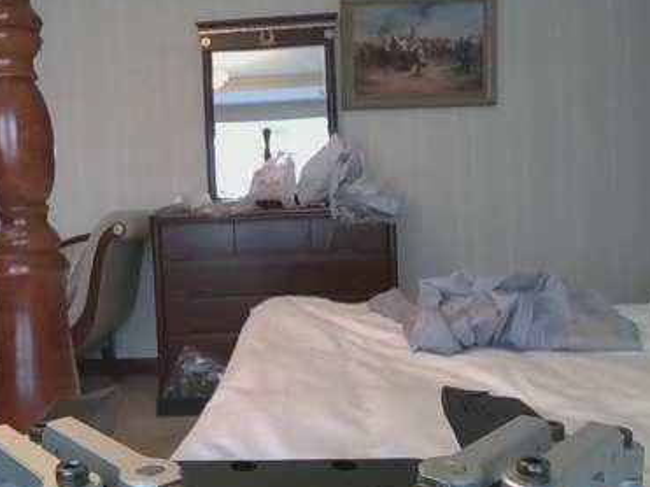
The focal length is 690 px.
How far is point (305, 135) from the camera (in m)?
3.701
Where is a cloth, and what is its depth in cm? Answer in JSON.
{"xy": [517, 310], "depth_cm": 120.1}
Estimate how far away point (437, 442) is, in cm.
72.1
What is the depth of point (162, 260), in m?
3.325
